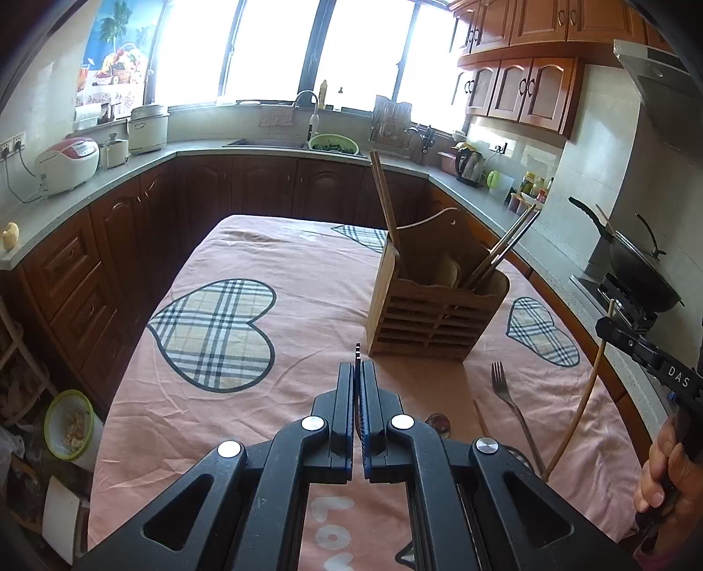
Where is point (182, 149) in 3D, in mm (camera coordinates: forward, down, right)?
(1182, -838, -964)

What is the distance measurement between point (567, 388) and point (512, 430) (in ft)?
0.60

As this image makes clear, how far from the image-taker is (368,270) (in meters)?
0.52

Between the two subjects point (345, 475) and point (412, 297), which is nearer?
point (345, 475)

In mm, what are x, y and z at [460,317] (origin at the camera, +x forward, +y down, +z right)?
(334, 25, 138)

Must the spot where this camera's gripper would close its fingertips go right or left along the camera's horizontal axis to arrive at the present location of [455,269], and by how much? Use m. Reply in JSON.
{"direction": "right", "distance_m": 0.118}

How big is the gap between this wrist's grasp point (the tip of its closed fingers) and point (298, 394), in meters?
0.19

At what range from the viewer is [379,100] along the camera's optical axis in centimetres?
154.3

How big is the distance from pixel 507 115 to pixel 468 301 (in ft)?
5.06

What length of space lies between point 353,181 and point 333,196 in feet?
0.46

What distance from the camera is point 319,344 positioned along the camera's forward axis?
1.172ft

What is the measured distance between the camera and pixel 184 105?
1379mm

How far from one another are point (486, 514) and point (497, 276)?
329 mm

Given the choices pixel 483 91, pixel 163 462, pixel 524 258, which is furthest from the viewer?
pixel 483 91

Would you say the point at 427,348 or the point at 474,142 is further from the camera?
the point at 474,142

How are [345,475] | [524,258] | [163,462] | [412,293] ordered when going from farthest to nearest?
[524,258] > [412,293] > [163,462] > [345,475]

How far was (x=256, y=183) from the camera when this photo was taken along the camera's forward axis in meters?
1.36

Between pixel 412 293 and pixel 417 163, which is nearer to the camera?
pixel 412 293

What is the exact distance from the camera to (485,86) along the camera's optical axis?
4.239 ft

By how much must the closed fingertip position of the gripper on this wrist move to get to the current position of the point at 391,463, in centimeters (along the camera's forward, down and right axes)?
(-6.4, 1.1, 1.1)

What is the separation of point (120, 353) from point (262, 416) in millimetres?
1147

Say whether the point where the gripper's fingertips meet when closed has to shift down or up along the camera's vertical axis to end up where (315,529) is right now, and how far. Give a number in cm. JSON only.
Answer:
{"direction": "down", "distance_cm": 17.1}

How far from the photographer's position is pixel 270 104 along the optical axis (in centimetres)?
150.7

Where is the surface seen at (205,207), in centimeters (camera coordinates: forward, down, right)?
(139.5, -53.1, -85.9)

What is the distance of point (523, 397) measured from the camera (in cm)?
34.1

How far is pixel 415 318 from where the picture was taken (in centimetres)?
32.7

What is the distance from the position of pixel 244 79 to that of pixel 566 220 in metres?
2.11
